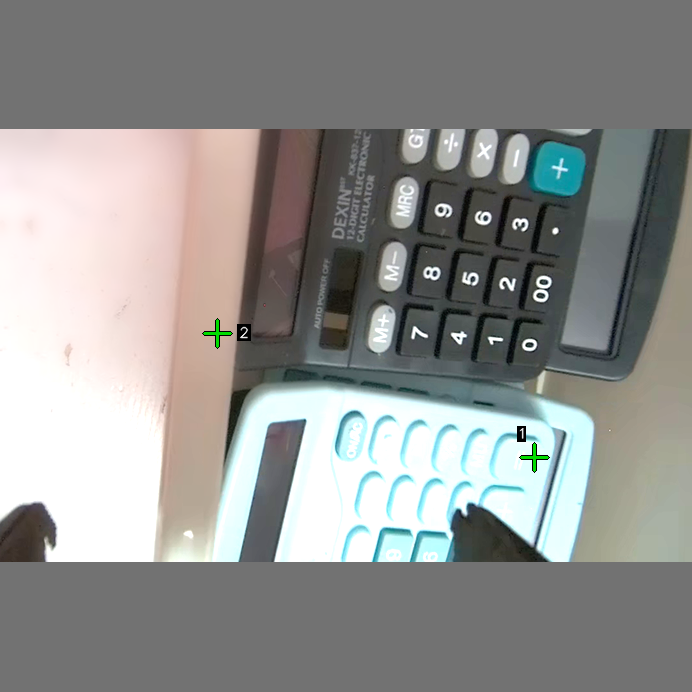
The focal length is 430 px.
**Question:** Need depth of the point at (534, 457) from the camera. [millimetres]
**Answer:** 204 mm

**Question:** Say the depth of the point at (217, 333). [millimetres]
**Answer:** 85 mm

